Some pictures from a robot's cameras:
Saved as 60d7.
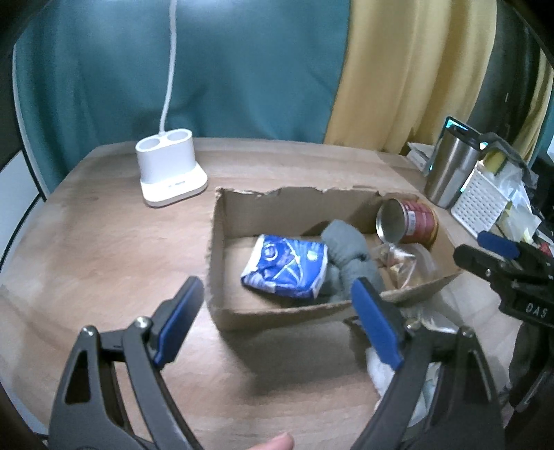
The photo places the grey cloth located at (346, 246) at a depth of 7.8 in.
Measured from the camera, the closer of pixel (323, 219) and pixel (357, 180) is pixel (323, 219).
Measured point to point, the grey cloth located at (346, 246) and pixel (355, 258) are 0.6 in apart.
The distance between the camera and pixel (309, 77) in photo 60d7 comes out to 13.6 in.
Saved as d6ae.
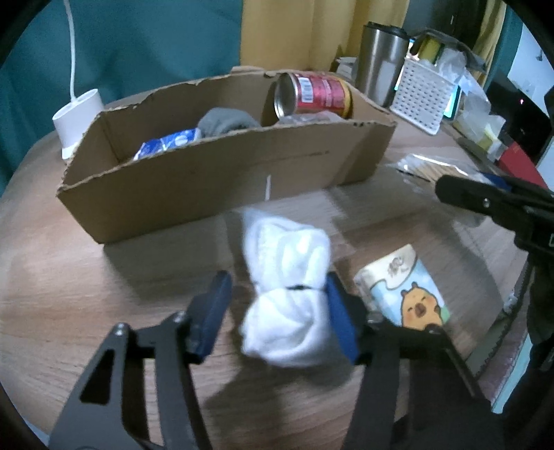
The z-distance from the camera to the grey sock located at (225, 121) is 6.2 in.
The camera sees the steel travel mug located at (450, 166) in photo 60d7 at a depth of 11.3 in.
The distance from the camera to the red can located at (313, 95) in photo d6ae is 6.5 in.
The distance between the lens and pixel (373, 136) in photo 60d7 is 17.8 in.
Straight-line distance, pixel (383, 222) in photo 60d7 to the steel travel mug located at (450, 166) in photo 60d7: 9.1 in.
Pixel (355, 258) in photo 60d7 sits 7.6 in from the camera.
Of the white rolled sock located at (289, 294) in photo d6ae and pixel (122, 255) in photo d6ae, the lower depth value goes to the white rolled sock located at (289, 294) in photo d6ae.
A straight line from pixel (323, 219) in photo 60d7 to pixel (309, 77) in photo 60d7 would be 12.1 in long.
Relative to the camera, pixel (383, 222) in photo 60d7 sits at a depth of 9.3 in.
